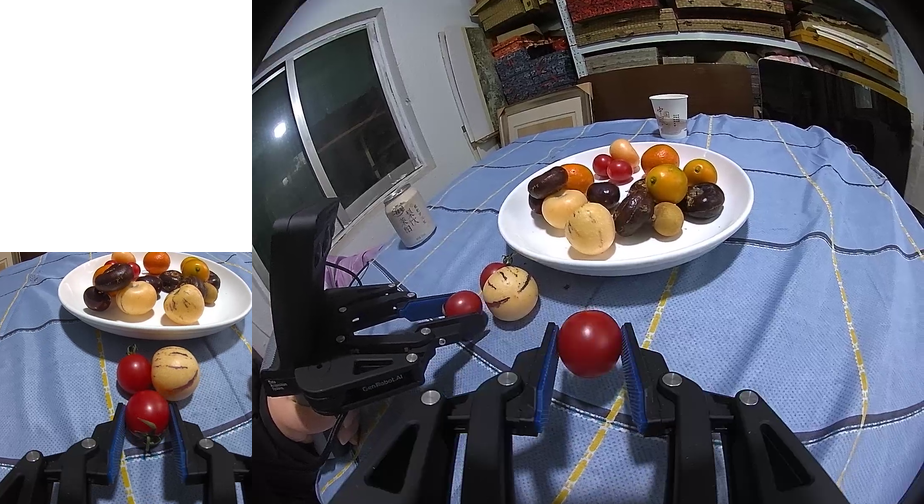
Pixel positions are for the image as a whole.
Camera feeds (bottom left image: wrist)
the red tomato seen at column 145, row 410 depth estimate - 10 centimetres
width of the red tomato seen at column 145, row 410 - 3 centimetres
